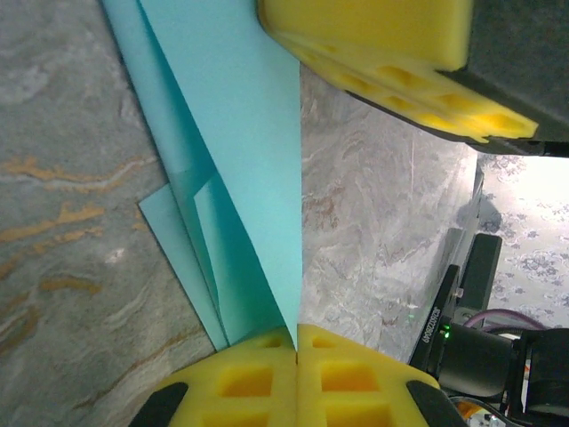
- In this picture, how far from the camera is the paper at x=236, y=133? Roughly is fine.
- around 7 cm
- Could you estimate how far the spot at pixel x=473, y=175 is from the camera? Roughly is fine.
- around 42 cm
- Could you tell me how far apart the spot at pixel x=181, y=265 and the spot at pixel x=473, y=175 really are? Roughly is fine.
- around 43 cm
